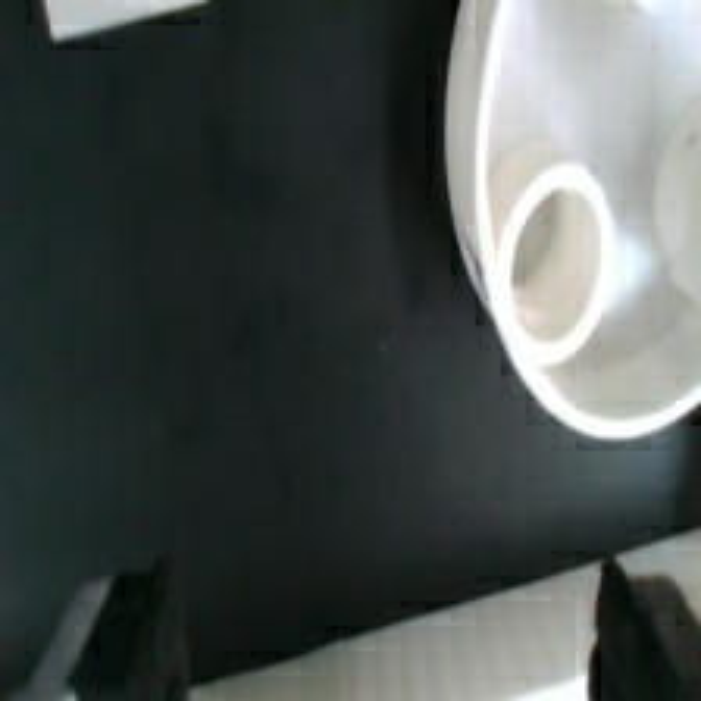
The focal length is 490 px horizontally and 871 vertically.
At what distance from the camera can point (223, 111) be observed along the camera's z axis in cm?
15.0

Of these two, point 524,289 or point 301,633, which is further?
point 301,633

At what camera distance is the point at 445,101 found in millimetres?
155

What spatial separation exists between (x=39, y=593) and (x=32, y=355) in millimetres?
54

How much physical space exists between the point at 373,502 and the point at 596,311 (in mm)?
85

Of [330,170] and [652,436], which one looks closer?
[330,170]

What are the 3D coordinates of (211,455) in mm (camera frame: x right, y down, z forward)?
(-51, 22, 175)

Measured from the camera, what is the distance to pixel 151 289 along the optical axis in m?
0.16

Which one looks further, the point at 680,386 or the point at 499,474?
the point at 499,474

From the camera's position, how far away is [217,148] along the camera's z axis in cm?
15.3

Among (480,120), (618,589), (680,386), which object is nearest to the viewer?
(618,589)

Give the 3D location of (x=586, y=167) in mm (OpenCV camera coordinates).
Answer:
(72, -31, 155)

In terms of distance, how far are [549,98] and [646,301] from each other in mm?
54

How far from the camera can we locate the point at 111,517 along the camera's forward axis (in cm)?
17.7

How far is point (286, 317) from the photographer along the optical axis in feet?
0.55

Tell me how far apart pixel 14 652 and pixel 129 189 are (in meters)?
0.11

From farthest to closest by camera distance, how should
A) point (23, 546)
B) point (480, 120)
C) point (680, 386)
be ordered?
point (23, 546) → point (680, 386) → point (480, 120)

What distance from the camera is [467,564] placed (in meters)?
0.19

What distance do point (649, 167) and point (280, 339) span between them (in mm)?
123

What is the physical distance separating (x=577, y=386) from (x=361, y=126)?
8.2cm

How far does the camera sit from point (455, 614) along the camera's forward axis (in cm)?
19.5

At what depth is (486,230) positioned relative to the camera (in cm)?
13.2

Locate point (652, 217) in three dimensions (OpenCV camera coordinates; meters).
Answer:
(0.096, -0.023, 0.161)
